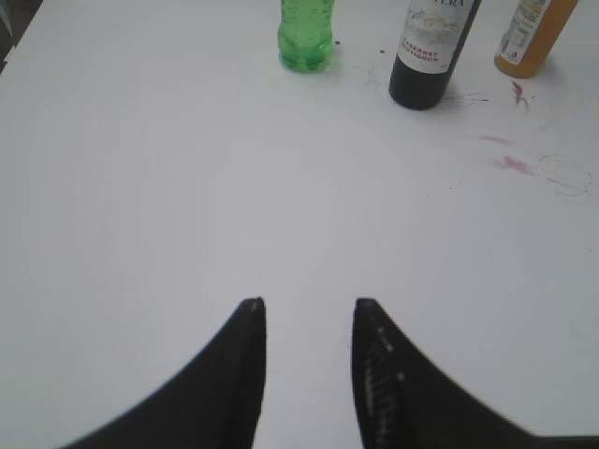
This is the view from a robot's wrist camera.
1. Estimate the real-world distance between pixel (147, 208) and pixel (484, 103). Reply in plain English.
I'd say 342 mm.
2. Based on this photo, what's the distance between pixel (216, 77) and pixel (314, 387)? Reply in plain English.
Approximately 325 mm.
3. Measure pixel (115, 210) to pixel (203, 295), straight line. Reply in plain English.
Around 105 mm, point to point.
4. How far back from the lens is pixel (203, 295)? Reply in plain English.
Roughly 315 mm.
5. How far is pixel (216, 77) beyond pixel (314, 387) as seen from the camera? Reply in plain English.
Approximately 191 mm.
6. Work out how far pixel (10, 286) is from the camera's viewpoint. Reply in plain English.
It's 310 mm away.
